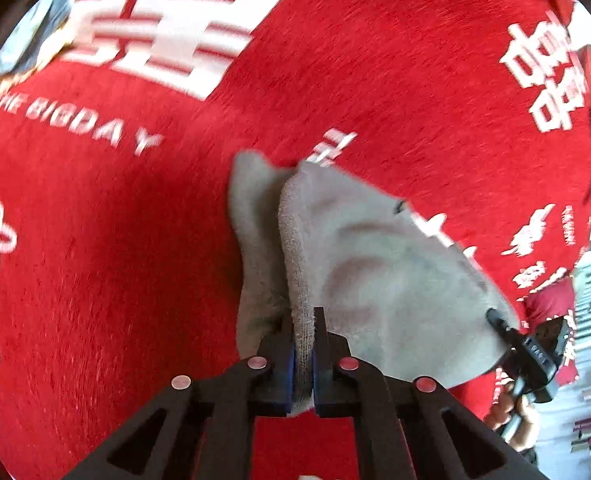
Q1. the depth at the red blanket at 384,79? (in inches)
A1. 9.5 in

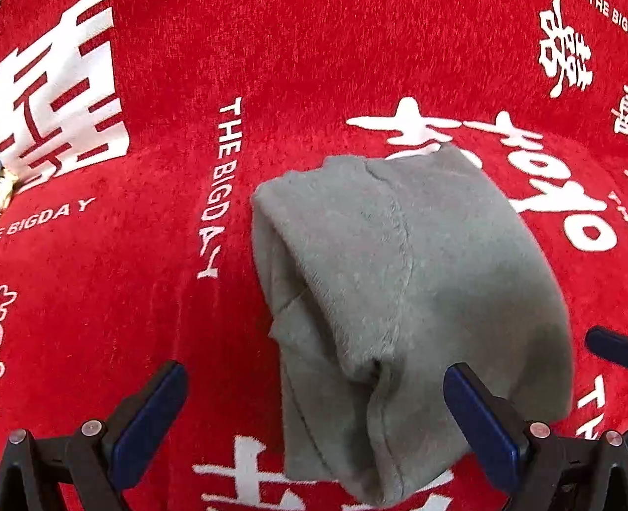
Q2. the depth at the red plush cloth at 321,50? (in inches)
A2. 13.7 in

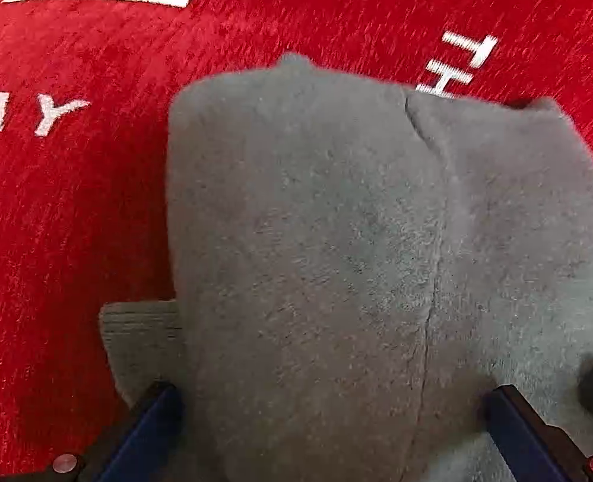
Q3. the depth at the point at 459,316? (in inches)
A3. 4.3 in

